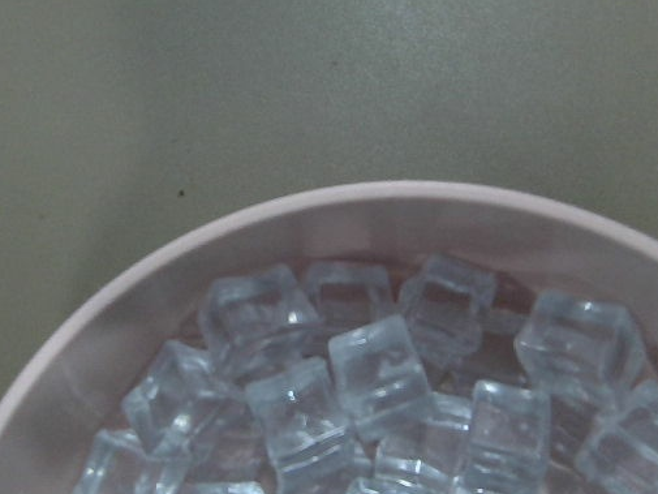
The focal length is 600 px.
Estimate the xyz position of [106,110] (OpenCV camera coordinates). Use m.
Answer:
(-0.085, -0.052, 0.229)

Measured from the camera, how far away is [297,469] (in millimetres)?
159

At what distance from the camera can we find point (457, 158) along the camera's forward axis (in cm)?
21.8

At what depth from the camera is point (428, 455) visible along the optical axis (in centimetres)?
16.7

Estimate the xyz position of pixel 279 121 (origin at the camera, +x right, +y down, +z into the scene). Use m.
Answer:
(-0.018, -0.046, 0.223)

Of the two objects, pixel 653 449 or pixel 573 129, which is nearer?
pixel 653 449

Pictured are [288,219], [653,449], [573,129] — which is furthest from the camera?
[573,129]

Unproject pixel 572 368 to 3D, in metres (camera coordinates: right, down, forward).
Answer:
(0.062, 0.031, 0.154)

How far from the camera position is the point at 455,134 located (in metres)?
0.218

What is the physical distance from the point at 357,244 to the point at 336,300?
0.022 m

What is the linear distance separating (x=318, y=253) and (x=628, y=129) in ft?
0.440

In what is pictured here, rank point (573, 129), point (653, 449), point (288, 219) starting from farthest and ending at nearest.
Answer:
point (573, 129) > point (653, 449) > point (288, 219)

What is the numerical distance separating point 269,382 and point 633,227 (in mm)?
140

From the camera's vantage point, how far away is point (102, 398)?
0.496 ft

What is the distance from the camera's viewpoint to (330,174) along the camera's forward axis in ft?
0.724

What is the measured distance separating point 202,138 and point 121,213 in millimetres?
41

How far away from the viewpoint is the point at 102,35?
23.0 centimetres

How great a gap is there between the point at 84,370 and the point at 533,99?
0.172m

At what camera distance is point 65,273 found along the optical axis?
0.227 m

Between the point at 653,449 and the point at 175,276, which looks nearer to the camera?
the point at 175,276

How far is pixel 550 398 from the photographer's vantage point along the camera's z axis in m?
0.159

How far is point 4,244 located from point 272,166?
0.107 m

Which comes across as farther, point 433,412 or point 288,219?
point 433,412
